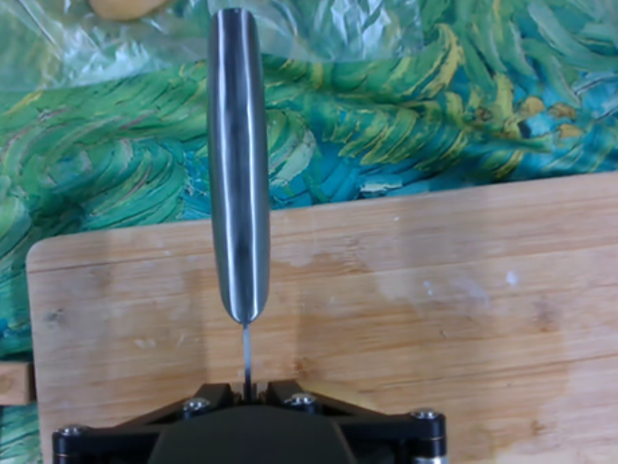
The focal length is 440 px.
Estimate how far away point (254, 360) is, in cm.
24.4
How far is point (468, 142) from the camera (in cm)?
26.3
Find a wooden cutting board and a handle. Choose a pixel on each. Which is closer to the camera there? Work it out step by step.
Wooden cutting board: pixel (477, 302), depth ≈ 25.2 cm
Handle: pixel (236, 87), depth ≈ 14.8 cm
Compare the depths: 14.8 < 25.2
Closer: handle
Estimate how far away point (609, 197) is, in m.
0.257
